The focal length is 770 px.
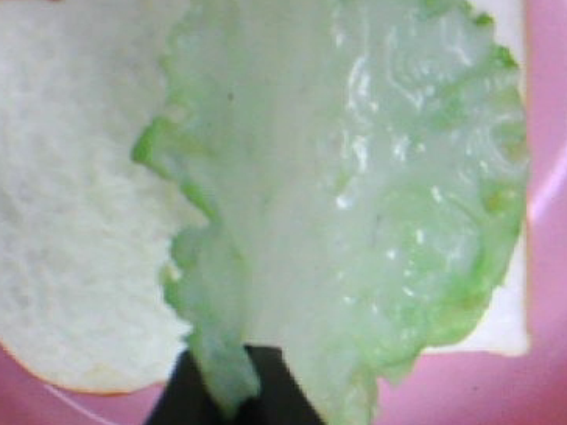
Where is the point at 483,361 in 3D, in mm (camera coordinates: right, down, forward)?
(53, 40, 211)

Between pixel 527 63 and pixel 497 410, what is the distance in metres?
0.09

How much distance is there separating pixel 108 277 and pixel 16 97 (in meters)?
0.04

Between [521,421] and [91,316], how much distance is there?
115 mm

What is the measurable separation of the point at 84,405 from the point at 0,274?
42 millimetres

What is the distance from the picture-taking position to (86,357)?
16.6 cm

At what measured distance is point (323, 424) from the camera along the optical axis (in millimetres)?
94

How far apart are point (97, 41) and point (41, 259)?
47 mm

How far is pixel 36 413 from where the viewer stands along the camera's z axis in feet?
0.57

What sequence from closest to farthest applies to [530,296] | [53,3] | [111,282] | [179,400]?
[179,400] < [53,3] < [111,282] < [530,296]

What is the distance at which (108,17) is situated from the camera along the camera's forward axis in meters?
0.14

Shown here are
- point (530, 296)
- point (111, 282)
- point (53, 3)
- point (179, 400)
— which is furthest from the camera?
point (530, 296)

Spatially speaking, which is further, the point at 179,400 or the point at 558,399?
the point at 558,399

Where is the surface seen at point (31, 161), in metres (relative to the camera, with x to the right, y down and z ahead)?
(-0.050, -0.010, 0.150)

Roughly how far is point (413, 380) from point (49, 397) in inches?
3.75

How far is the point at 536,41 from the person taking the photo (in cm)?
18.5

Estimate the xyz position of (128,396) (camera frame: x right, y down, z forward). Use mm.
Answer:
(-37, 44, 181)

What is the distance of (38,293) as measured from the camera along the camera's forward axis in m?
0.16

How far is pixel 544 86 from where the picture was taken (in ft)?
0.62

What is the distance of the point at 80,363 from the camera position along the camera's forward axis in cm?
16.6

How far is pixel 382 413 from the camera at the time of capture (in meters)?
0.21

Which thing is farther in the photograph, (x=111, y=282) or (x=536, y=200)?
(x=536, y=200)

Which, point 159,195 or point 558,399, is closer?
point 159,195
